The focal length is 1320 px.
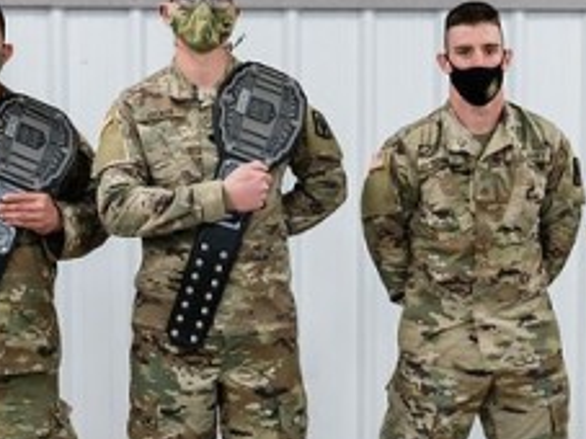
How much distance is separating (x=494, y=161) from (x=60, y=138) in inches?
43.5

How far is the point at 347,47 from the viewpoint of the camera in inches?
219

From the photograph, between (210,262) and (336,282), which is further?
(336,282)

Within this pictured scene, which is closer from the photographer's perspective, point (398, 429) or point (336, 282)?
point (398, 429)

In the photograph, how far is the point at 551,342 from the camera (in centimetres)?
340

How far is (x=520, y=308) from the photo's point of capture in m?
3.38

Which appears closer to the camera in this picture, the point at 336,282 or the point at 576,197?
the point at 576,197

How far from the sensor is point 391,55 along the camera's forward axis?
5570mm

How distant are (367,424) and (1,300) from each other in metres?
2.75

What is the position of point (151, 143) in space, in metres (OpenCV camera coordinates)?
(-0.35, -0.19, 3.32)

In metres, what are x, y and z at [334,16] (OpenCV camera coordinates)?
(0.17, -0.85, 5.56)

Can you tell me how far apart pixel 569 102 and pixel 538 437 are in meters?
2.62

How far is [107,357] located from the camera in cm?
553

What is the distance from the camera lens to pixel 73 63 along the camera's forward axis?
5.47 m

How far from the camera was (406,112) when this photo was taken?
18.3 ft

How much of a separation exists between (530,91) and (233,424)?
2842mm

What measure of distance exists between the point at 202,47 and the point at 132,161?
335mm

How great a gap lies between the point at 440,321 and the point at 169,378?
712 millimetres

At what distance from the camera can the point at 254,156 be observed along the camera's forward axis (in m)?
3.28

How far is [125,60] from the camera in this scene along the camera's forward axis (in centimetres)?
548

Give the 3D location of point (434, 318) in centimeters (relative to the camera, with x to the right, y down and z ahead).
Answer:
(37, 26, 340)
